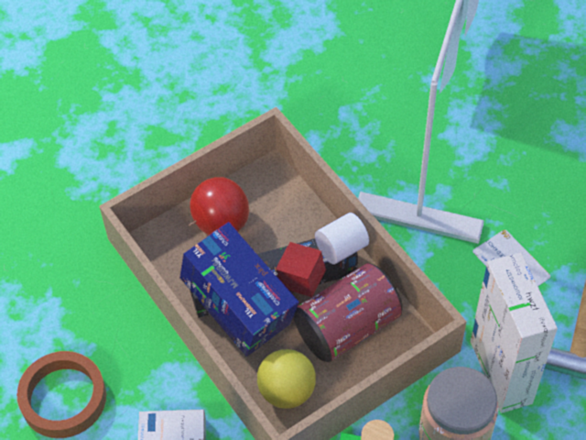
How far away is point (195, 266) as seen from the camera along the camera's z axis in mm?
1410

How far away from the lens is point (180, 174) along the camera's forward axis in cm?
154.8

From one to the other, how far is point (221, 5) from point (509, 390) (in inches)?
28.50

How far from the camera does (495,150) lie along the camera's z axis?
163.3cm

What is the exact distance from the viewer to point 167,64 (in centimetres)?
172.4

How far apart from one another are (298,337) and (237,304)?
0.396 ft

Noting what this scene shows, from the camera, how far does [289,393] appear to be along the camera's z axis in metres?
1.389

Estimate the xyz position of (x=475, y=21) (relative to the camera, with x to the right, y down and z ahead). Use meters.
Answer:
(0.257, -0.279, 1.756)

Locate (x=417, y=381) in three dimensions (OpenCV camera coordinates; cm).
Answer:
(14.6, 18.8, 145.4)

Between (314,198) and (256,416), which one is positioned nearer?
(256,416)

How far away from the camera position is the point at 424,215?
1565 mm

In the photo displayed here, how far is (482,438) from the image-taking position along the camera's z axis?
1.336 meters

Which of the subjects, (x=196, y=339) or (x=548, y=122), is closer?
(x=196, y=339)

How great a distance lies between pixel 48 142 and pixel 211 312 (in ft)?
1.213

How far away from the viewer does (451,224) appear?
5.110 feet

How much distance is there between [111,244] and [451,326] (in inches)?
17.56

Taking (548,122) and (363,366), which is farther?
(548,122)
